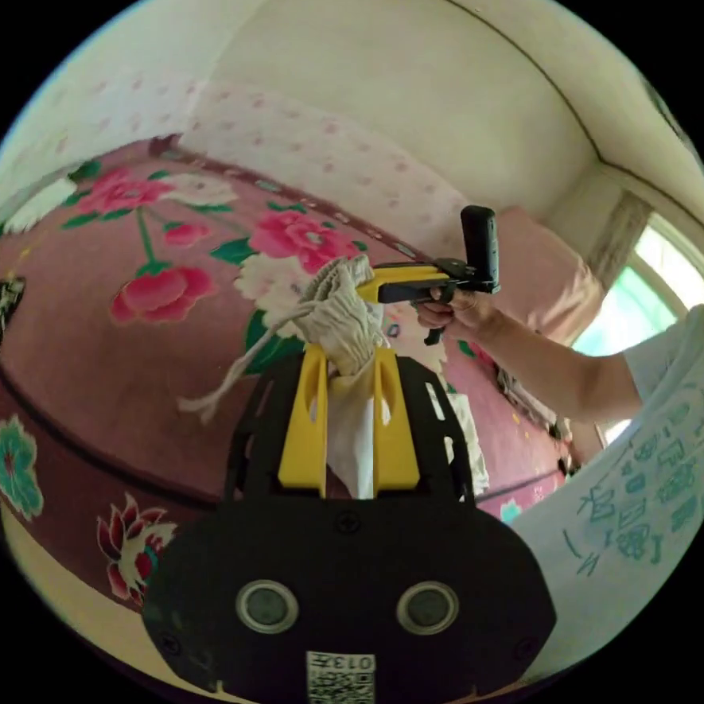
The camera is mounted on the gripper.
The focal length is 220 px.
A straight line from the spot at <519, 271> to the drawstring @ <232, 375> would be 171.8 centimeters long.
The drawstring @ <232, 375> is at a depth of 32.6 centimeters.
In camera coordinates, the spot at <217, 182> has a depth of 82.1 centimeters.
